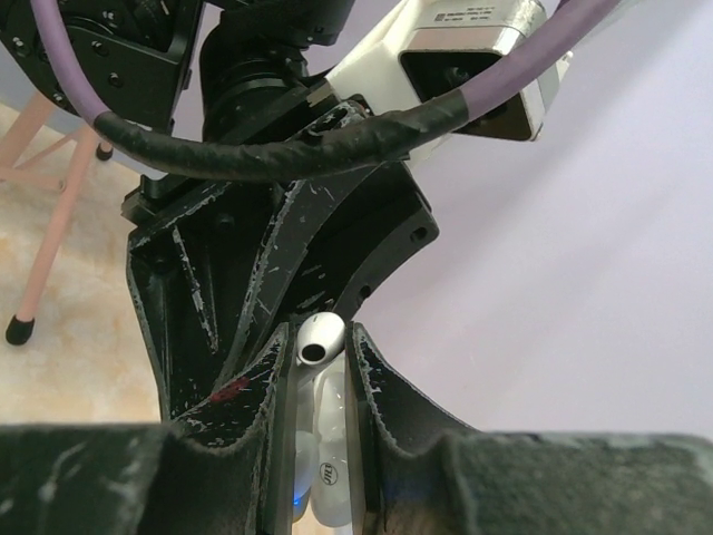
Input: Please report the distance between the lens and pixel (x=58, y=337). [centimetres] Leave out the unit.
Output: 45.2
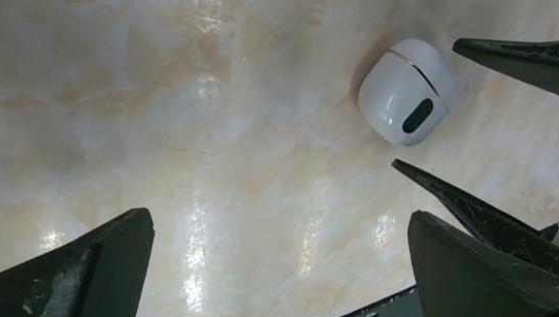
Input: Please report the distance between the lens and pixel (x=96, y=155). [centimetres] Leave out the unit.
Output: 16.1
